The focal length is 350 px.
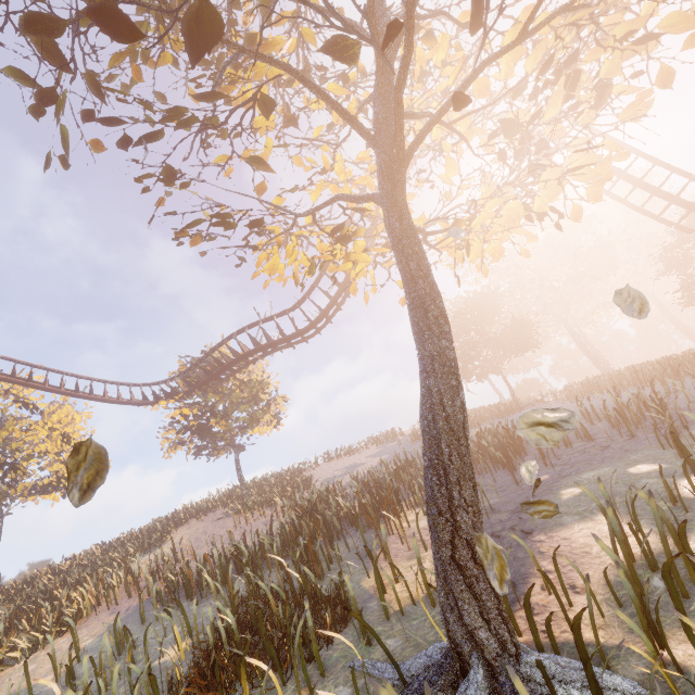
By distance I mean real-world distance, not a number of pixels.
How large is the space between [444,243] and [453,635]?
6697mm

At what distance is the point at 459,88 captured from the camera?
4.15 m

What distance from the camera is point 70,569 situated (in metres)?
21.3

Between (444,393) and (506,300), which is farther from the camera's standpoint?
(506,300)

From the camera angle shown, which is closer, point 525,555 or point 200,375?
point 525,555

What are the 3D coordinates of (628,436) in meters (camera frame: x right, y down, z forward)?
(8.03, 2.53, 9.95)

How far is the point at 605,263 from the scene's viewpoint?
37.8 m

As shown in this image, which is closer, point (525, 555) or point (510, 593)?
point (510, 593)

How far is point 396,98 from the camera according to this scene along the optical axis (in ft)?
11.9

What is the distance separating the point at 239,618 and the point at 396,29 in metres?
8.55

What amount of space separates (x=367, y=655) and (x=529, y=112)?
9.90 m

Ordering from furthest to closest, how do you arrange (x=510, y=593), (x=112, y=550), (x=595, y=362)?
(x=595, y=362) → (x=112, y=550) → (x=510, y=593)

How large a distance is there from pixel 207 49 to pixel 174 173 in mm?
3601

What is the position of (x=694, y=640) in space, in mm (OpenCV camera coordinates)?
(2902, 2448, 2906)

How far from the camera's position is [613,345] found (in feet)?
235

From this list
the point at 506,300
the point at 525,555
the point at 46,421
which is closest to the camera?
the point at 525,555

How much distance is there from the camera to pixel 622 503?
6348 millimetres

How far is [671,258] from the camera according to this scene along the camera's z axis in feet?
93.5

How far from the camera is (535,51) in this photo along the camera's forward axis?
532 centimetres

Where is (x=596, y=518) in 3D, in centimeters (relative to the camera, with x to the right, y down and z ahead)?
(441, 302, 614)

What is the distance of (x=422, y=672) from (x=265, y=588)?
416 centimetres

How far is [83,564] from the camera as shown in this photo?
21328 millimetres

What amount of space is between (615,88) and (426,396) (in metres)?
7.69
